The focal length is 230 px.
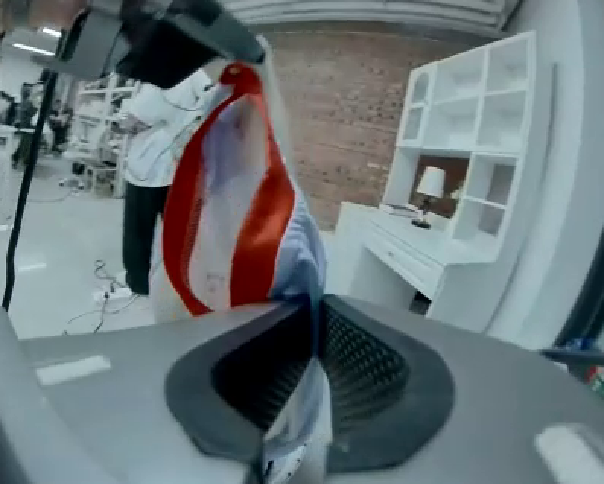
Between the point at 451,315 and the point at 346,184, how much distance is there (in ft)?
4.607

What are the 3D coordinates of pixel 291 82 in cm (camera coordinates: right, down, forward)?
(-13.3, -154.4, 190.5)

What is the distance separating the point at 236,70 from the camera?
0.145 metres

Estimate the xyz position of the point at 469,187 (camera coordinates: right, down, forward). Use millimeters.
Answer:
(873, -239, 1002)

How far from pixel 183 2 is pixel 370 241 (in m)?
1.261

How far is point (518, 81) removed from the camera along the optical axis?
0.734m

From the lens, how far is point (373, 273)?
1.436m

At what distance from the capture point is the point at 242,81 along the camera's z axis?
0.144m

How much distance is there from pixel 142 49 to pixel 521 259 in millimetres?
1469

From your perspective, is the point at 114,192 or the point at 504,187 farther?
the point at 114,192

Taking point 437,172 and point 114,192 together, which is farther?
point 114,192

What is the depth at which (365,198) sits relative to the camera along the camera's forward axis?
6.415 feet

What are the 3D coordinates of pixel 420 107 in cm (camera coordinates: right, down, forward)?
(81.7, -88.6, 125.7)

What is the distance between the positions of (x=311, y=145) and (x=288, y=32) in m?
1.285

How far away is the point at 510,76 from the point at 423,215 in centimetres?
100.0

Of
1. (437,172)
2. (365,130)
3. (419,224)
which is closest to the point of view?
(437,172)

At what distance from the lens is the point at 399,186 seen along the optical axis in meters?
1.662

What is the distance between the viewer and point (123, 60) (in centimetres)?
12.7

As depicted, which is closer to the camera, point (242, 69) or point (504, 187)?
point (242, 69)

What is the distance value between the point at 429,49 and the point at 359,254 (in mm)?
1844

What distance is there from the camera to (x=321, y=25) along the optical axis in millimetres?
1600

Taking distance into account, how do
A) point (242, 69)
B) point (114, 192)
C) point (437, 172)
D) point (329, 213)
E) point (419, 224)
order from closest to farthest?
point (242, 69) < point (437, 172) < point (419, 224) < point (329, 213) < point (114, 192)

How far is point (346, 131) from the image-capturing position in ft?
6.080
